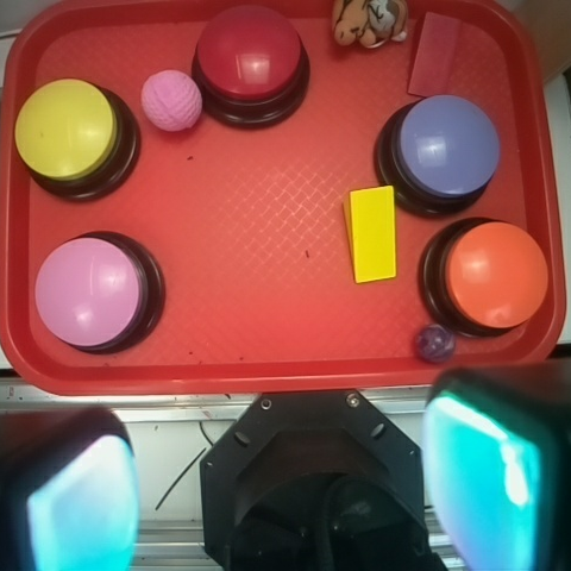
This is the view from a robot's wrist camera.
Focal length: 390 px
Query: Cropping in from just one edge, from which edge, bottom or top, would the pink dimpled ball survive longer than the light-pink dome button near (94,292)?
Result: Bottom
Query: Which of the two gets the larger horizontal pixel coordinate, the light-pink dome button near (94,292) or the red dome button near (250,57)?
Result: The red dome button
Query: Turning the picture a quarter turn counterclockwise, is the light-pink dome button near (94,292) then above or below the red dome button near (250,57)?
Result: Below
